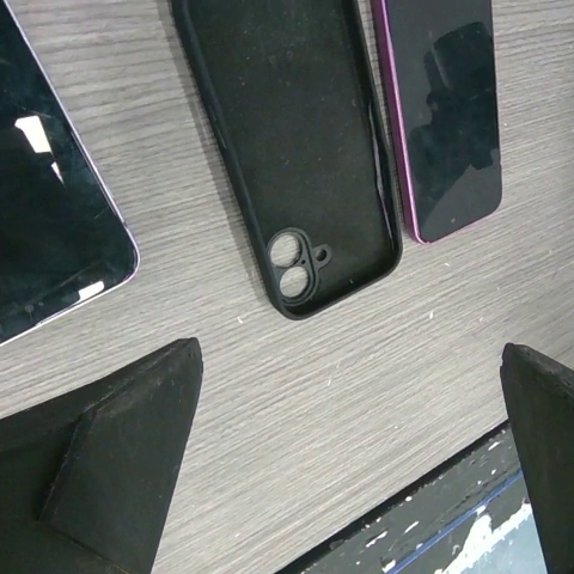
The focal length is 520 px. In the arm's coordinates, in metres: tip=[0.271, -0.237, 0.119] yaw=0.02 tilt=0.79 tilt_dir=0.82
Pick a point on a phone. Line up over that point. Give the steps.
Phone: at (438, 56)
Spot straight below the gripper: (213, 266)
Gap right in the image ≈ 0.117 m
Gap up in the image ≈ 0.091 m
Image right, in the arm's axes = (cos(yaw), sin(yaw)) = (cos(0.02), sin(0.02)) = (1.000, 0.020)
Image up, in the arm's axes = (-sin(yaw), cos(yaw)) = (-0.020, 1.000)
Move = gap right * image right + gap up * image up = 0.117 * (1.000, 0.020) + 0.091 * (-0.020, 1.000) = (0.115, 0.093) m
New position = tip + move = (0.271, -0.237) + (0.115, 0.093) = (0.386, -0.144) m
Distance to move = sqrt(0.115^2 + 0.093^2) = 0.148 m
Lined up before the move (within 0.02 m)? 0.148 >= 0.02, so no
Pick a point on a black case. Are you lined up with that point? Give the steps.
Black case: at (275, 53)
Spot straight below the gripper: (213, 266)
Gap right in the image ≈ 0.031 m
Gap up in the image ≈ 0.087 m
Image right, in the arm's axes = (cos(yaw), sin(yaw)) = (cos(0.02), sin(0.02)) = (1.000, 0.020)
Image up, in the arm's axes = (-sin(yaw), cos(yaw)) = (-0.020, 1.000)
Move = gap right * image right + gap up * image up = 0.031 * (1.000, 0.020) + 0.087 * (-0.020, 1.000) = (0.029, 0.088) m
New position = tip + move = (0.271, -0.237) + (0.029, 0.088) = (0.300, -0.149) m
Distance to move = sqrt(0.029^2 + 0.088^2) = 0.093 m
Lined up (within 0.02 m)? 0.093 >= 0.02, so no
